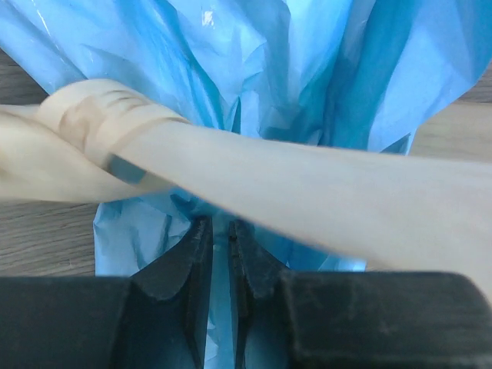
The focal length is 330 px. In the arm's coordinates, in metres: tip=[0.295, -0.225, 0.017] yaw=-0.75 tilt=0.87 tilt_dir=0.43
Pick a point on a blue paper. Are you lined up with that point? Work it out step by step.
Blue paper: pixel (315, 72)
Where the gripper would land if lowered straight down: (215, 225)
Error right in the picture ≈ 0.036 m
Error up in the picture ≈ 0.066 m
Picture right, in the arm's axes = (cos(yaw), sin(yaw)) = (cos(-0.75), sin(-0.75)) = (0.732, -0.682)
Picture up, in the arm's axes = (-sin(yaw), cos(yaw)) = (0.682, 0.732)
Move = error right · picture right + error up · picture up = 0.036 · (0.732, -0.682) + 0.066 · (0.682, 0.732) = (0.071, 0.024) m
Goal = tip + move = (0.295, -0.225) + (0.071, 0.024) = (0.366, -0.201) m
Length of the move = √(0.071² + 0.024²) = 0.075 m
Lined up (within 0.02 m)? 0.075 ≥ 0.02, so no
